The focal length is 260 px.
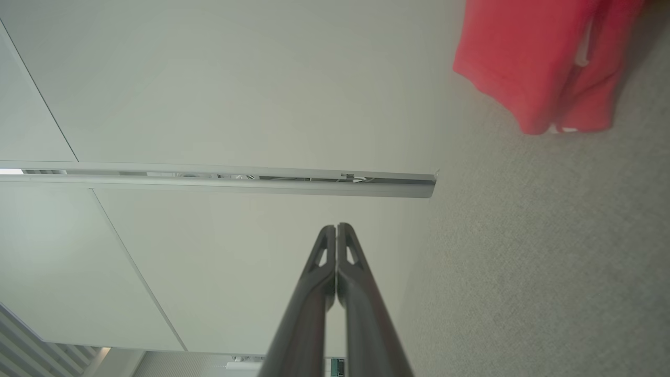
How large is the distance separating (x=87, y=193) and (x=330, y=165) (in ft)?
2.327

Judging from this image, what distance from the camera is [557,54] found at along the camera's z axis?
0.122 meters

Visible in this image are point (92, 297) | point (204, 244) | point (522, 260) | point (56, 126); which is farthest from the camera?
point (92, 297)

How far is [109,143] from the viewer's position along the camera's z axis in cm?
65.4

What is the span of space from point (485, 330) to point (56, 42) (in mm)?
907

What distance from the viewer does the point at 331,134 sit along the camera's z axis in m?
0.645

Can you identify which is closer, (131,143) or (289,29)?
(289,29)

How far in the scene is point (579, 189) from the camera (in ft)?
0.473

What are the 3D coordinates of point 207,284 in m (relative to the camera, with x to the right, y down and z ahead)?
(-0.467, 0.358, 0.946)

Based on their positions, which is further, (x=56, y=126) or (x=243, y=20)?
(x=56, y=126)

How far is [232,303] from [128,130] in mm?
724

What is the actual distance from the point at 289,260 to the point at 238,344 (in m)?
0.641

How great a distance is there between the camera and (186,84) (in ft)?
1.889

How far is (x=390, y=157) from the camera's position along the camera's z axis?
26.80 inches

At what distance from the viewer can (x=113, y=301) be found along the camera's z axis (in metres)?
1.001

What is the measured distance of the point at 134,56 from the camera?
0.543 meters

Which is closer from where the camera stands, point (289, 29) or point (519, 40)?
point (519, 40)

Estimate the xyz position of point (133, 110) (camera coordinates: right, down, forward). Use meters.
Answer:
(-0.478, -0.182, 0.607)

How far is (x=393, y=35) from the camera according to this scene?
52.4 cm

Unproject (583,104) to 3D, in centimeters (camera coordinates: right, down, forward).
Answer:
(13.1, -4.3, 13.1)

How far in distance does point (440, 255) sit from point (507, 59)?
0.262m

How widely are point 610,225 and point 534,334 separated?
0.305 feet

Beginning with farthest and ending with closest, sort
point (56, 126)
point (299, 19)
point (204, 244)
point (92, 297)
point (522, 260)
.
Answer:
point (92, 297) > point (204, 244) > point (56, 126) > point (299, 19) > point (522, 260)
